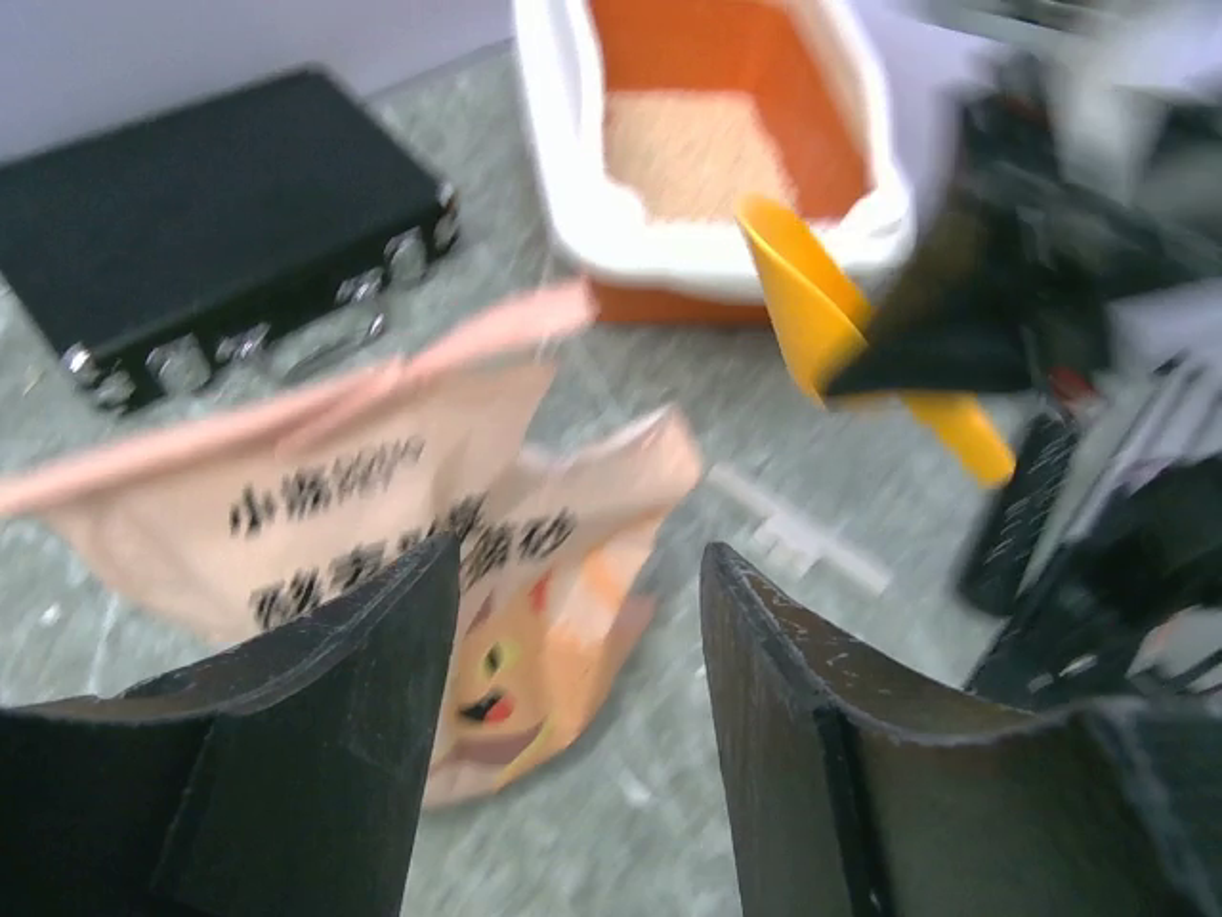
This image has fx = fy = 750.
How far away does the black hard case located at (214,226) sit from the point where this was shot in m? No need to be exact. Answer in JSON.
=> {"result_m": 0.53}
